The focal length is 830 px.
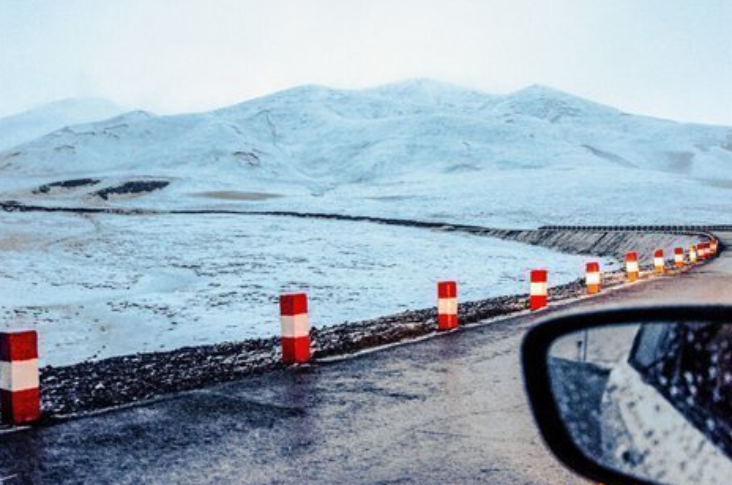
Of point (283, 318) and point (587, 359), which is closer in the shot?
point (587, 359)

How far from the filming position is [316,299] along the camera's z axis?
21.9 meters

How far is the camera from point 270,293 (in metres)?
23.4

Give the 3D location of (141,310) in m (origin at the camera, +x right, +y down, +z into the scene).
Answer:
(-5.33, 1.61, 19.77)

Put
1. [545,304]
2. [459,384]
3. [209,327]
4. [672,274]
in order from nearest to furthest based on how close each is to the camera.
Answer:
[459,384] < [545,304] < [209,327] < [672,274]

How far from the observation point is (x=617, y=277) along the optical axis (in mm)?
21330

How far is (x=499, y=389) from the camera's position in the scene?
7.18 m

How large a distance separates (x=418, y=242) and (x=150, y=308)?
27426 mm

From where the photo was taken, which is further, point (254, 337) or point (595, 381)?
point (254, 337)

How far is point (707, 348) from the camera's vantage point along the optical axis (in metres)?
1.73

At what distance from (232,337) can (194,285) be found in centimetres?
1039

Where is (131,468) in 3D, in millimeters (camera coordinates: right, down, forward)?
(-1414, 1362, 5065)

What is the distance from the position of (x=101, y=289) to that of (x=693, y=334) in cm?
2430

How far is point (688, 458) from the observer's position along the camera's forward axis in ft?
5.74

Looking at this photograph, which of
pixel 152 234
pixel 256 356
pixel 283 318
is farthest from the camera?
pixel 152 234

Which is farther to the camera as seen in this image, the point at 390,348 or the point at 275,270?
the point at 275,270

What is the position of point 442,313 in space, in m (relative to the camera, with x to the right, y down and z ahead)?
(1.05, 0.97, 11.31)

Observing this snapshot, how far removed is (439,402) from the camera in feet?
22.0

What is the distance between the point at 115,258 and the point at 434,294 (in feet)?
61.1

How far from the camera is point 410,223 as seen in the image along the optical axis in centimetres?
6360

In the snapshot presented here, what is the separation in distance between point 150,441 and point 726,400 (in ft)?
15.5

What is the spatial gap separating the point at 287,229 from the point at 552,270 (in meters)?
28.9

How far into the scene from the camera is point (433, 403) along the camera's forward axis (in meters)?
6.66
